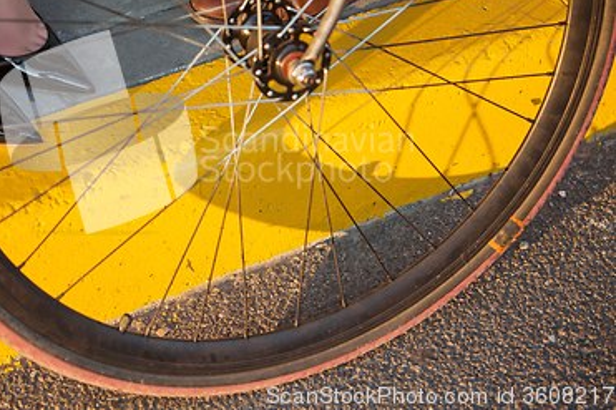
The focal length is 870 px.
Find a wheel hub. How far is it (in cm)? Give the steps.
Position in the image: (274, 48)
Edge pixels: (239, 5), (311, 90)
Span in pixels = √((311 − 239)² + (90 − 5)²) = 111 px
Real span ≈ 8.3 cm
Distance = focal length × real span / span in pixels = 870 × 8.3 / 111 = 65.1 cm
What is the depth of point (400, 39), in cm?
90.3
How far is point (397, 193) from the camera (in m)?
0.83
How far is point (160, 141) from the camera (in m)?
0.83
